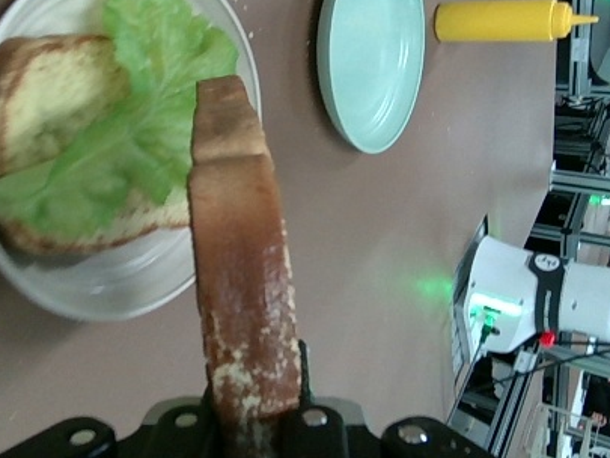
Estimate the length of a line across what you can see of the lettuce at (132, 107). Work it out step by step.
Physical size: about 14.4 cm
Edges: (53, 235), (192, 12)
Size in the image = sqrt((192 - 53)^2 + (235 - 12)^2) = 263 px
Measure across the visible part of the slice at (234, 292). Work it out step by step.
Physical size: about 1.9 cm
Edges: (197, 296), (291, 286)
Size in the image = sqrt((291 - 197)^2 + (296 - 286)^2) = 95 px
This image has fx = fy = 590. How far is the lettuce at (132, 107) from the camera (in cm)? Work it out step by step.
Depth = focal length * physical size / size in the image = 590 * 14.4 / 263 = 32.3 cm
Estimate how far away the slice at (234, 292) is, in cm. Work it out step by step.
Depth = focal length * physical size / size in the image = 590 * 1.9 / 95 = 11.8 cm
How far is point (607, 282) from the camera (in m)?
0.880
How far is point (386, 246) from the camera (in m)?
0.680
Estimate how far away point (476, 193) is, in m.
0.974
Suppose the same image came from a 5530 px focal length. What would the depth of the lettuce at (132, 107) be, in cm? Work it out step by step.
Depth = focal length * physical size / size in the image = 5530 * 14.4 / 263 = 302.8 cm
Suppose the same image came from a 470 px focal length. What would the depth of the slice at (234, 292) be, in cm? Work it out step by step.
Depth = focal length * physical size / size in the image = 470 * 1.9 / 95 = 9.4 cm
